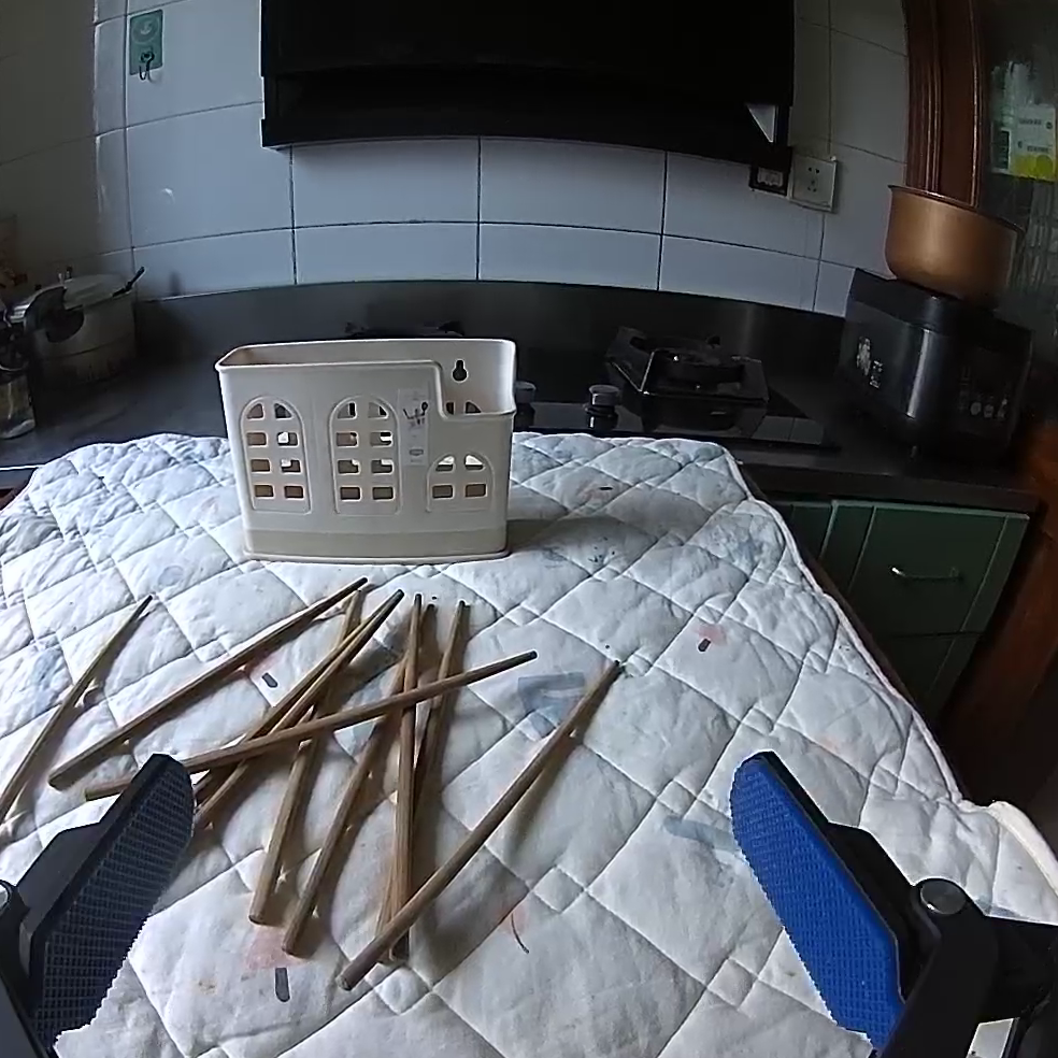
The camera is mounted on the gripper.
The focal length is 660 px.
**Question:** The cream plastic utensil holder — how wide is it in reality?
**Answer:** 19.0 cm

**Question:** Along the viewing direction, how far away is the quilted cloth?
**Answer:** 18.9 cm

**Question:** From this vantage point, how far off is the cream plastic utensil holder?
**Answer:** 42.3 cm

